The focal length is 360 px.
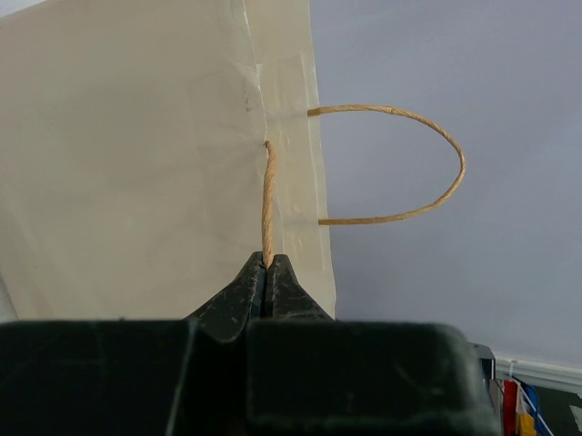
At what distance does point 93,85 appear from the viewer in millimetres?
268

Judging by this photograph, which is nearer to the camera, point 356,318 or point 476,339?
point 476,339

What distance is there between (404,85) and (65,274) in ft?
2.09

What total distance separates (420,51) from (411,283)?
517mm

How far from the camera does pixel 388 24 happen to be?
645 mm

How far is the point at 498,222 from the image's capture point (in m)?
0.71

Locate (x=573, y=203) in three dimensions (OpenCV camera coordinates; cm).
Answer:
(52.2, -3.3, 63.8)

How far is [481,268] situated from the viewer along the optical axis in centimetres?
76.9

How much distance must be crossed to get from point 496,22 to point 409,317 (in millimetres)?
663

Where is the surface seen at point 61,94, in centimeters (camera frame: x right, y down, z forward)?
(-17.2, -9.8, 27.3)

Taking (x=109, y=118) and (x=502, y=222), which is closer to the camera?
(x=109, y=118)

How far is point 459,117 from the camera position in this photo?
660 millimetres

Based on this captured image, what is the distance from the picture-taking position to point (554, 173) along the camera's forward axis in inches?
24.84

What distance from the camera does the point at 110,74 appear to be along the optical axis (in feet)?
0.87

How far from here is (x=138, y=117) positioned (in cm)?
27.0

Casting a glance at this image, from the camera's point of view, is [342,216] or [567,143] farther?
[342,216]

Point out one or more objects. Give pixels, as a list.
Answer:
- cord handle [268, 200]

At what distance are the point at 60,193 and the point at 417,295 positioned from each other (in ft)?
2.63
